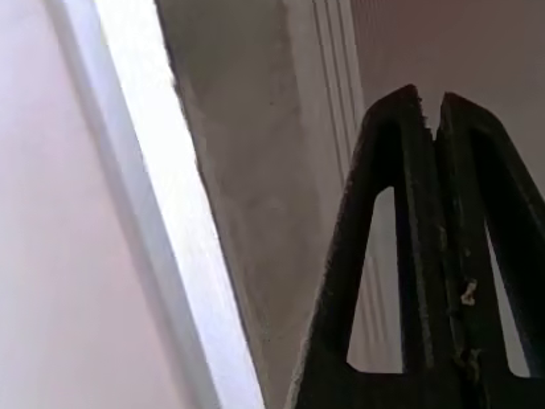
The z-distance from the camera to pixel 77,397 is 1.27 m.
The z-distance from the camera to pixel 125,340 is 1.17 m.
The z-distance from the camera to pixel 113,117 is 0.94 m.
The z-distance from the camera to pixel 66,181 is 1.02 m.
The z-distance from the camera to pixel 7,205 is 1.06 m.
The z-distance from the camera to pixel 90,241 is 1.07 m.
